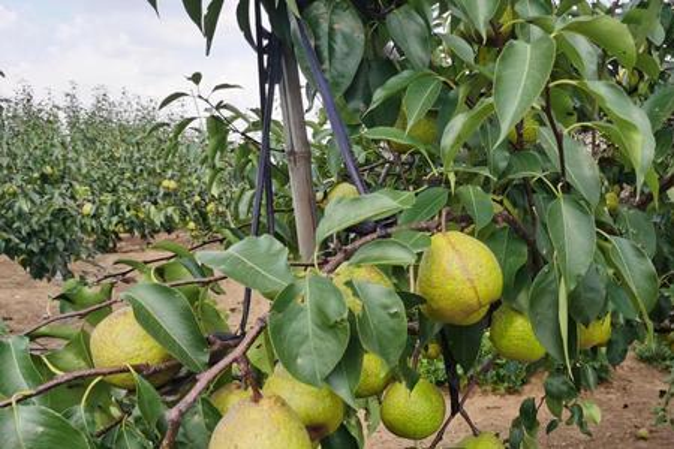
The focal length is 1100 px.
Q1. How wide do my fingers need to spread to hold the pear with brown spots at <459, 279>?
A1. 0.079 m.

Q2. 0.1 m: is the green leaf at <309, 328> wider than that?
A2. No.

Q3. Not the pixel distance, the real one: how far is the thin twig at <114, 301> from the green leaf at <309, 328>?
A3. 0.218 m.

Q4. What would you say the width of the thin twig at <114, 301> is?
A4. 0.004 m.

